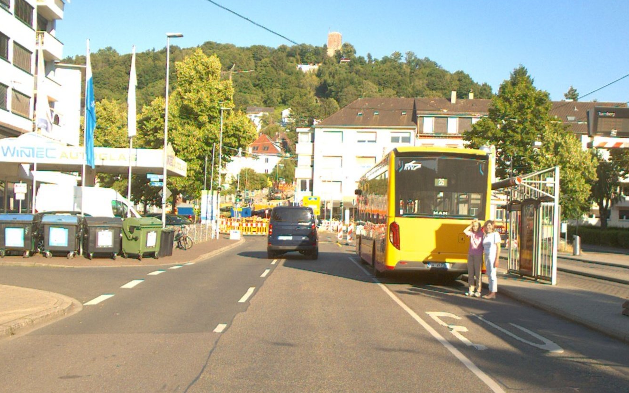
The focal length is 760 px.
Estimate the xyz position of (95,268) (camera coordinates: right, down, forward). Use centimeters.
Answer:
(-684, 214, 2388)

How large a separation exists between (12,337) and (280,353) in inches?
160

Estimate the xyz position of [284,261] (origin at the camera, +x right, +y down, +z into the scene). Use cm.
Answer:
(-109, 226, 2781)

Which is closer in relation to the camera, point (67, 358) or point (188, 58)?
point (67, 358)

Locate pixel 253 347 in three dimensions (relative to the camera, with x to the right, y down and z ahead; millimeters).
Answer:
(-760, 1783, 9425)

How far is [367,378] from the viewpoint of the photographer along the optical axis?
25.0 feet

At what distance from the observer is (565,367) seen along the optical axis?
8.48 metres

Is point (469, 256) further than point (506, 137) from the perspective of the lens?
No

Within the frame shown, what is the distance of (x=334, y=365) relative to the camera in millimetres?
8307

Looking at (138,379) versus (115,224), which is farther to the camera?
(115,224)

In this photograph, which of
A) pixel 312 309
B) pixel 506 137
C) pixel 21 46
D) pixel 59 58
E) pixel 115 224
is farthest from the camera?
pixel 506 137

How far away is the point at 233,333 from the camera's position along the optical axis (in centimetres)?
1061

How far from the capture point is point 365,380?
7.47 metres

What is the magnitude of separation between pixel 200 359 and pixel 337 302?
21.4 feet

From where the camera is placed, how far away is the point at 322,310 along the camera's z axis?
13511 mm

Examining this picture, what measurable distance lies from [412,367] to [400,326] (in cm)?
307

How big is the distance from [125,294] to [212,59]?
48823 millimetres

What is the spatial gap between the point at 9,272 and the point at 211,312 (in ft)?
32.3

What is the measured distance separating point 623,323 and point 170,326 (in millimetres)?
6730

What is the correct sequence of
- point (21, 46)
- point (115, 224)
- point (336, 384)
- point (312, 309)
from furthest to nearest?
point (21, 46) → point (115, 224) → point (312, 309) → point (336, 384)

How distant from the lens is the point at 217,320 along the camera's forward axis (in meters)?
11.8

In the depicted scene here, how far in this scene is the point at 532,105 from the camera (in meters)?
56.0

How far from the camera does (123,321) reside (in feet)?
39.4
